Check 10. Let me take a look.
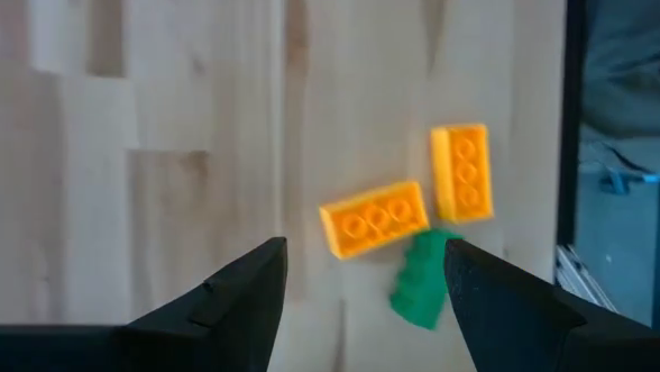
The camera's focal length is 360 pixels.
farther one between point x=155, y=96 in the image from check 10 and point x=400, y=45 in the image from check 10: Point x=400, y=45 in the image from check 10.
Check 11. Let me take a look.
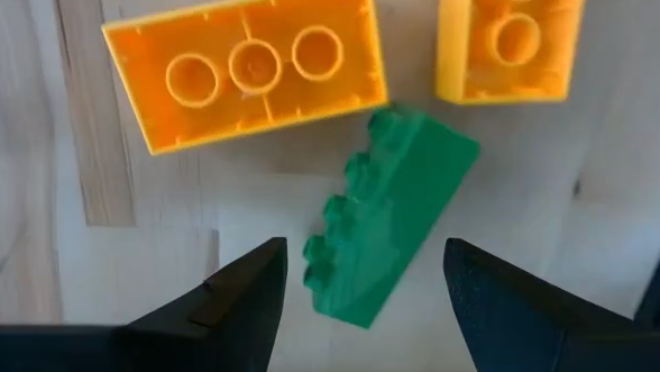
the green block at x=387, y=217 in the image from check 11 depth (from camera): 102mm.
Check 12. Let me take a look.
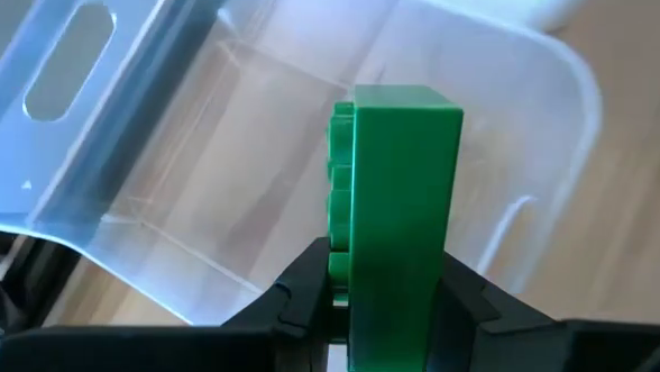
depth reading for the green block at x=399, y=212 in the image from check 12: 74mm.
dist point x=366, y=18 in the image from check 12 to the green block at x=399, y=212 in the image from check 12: 164mm.
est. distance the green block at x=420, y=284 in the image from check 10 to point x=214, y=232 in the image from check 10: 136mm.
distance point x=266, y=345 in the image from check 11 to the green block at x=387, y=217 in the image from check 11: 46mm.
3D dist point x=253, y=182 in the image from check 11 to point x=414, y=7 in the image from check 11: 77mm.
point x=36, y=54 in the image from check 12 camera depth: 148mm.
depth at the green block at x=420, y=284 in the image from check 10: 237mm.
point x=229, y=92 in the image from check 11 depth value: 95mm.
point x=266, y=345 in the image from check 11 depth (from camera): 84mm.
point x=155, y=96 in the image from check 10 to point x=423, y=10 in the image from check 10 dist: 187mm.
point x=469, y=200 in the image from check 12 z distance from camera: 178mm.
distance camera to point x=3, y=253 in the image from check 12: 213mm.
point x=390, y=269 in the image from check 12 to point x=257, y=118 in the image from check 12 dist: 149mm.
